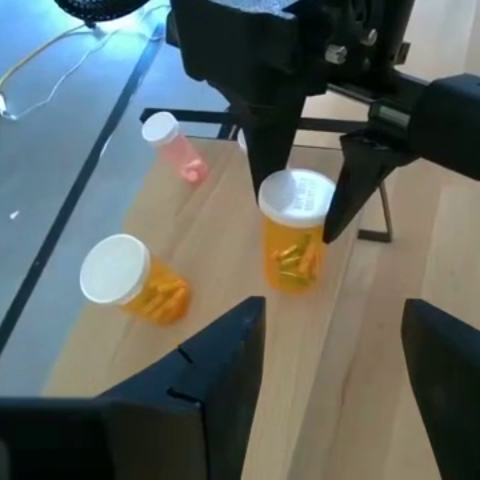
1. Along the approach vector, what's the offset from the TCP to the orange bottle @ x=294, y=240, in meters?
0.150
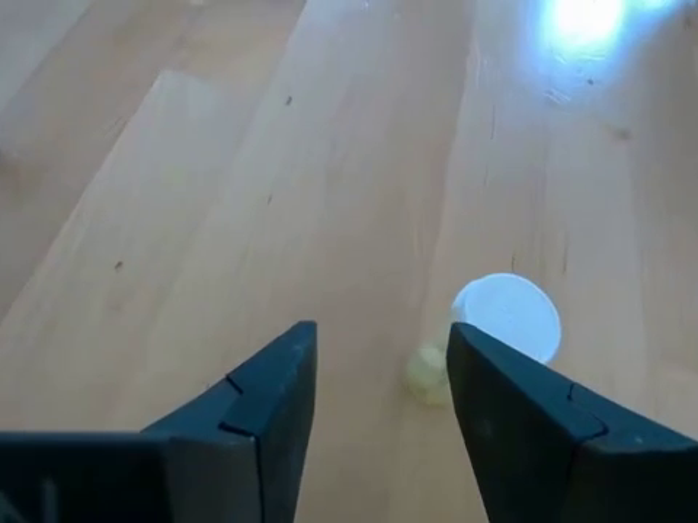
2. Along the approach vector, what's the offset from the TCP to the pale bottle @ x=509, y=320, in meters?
0.013
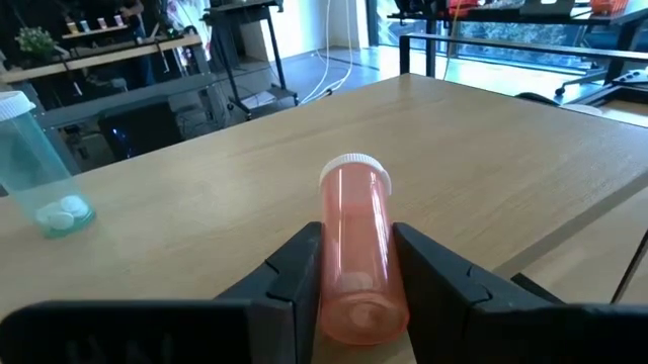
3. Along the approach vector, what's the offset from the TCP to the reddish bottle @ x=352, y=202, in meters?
0.006
